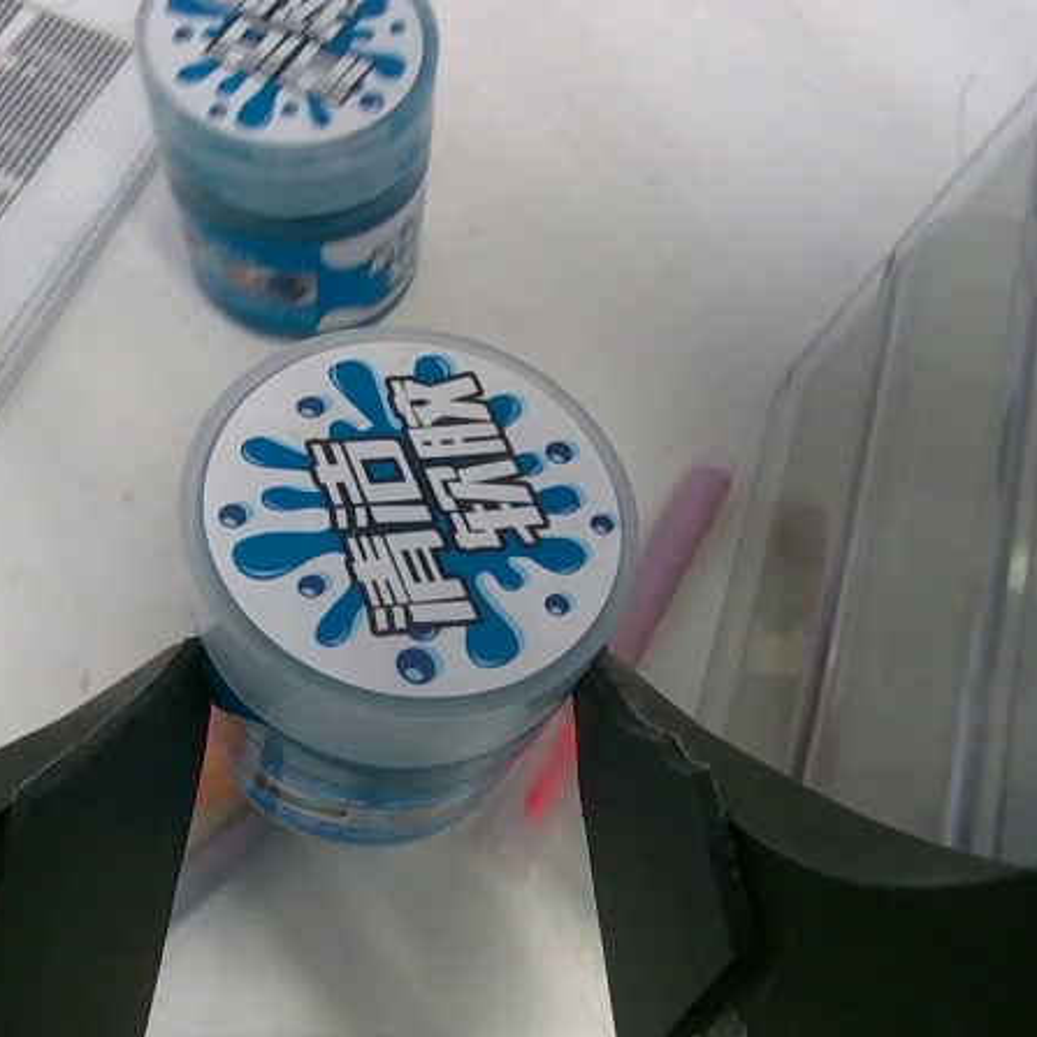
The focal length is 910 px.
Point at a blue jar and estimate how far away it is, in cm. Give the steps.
Position in the image: (288, 105)
Edge pixels: (165, 168), (425, 168)
Size in pixels = 425 - 165 = 260 px
Physical size: about 5.8 cm
Distance from the camera = focal length * physical size / size in pixels = 910 * 5.8 / 260 = 20.3 cm
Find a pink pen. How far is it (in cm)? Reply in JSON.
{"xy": [680, 527], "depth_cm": 23.5}
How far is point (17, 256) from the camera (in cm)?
24.4
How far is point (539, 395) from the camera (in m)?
0.137
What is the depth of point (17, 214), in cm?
24.8
